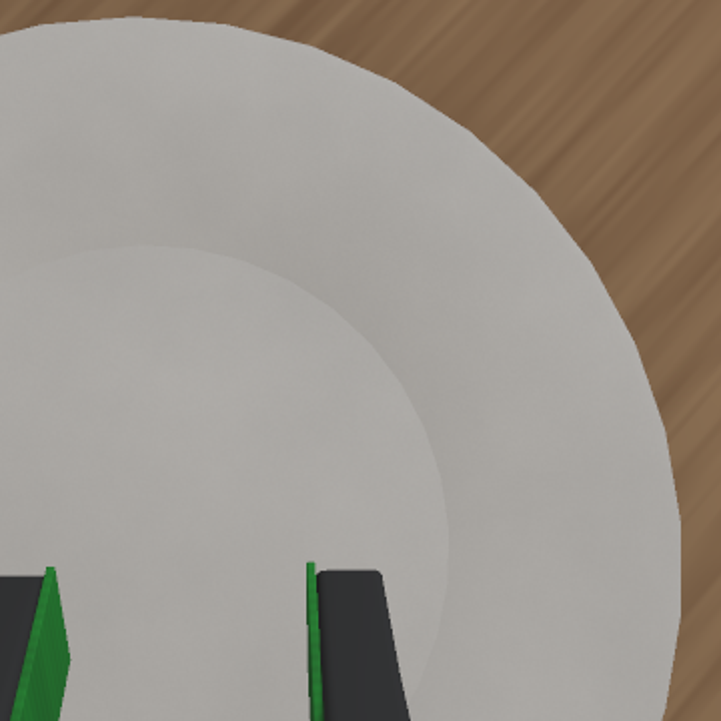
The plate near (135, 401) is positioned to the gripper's left.
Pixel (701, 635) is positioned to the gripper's right.
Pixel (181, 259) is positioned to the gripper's left.
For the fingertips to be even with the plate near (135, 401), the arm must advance 0.144 m.
